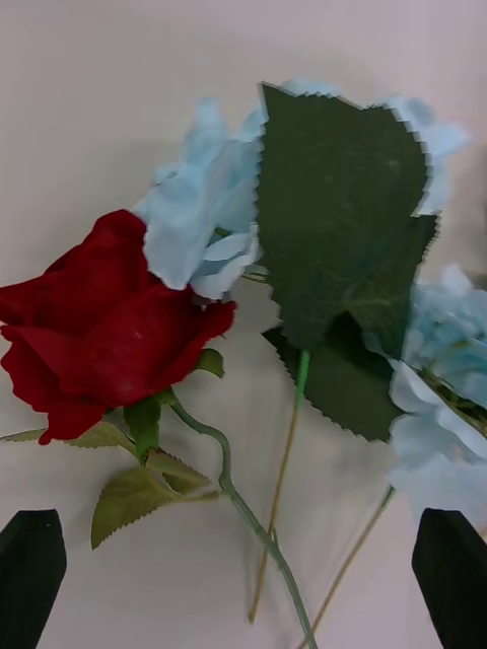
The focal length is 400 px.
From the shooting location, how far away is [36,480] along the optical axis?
0.19m

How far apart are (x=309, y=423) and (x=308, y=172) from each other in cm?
17.2

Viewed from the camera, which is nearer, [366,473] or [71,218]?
[71,218]

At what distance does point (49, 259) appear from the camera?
0.18m

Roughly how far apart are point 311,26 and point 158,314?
0.19m

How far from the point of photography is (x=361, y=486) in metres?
0.29

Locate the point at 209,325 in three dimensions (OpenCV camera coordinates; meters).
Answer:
(-0.012, 0.000, 0.155)

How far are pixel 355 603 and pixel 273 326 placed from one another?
0.23 metres

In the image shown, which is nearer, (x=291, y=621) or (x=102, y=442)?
(x=102, y=442)

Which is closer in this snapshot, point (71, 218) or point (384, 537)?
point (71, 218)

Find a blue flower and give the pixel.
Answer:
(203, 218)

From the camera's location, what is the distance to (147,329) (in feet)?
0.46

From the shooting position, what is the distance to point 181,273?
13.7cm

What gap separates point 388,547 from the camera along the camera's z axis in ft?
1.01

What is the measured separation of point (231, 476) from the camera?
236 mm

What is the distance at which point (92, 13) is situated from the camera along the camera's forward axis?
17.4 centimetres

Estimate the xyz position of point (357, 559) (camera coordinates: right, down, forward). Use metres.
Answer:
(0.087, 0.176, 0.295)

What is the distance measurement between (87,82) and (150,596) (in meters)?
0.27
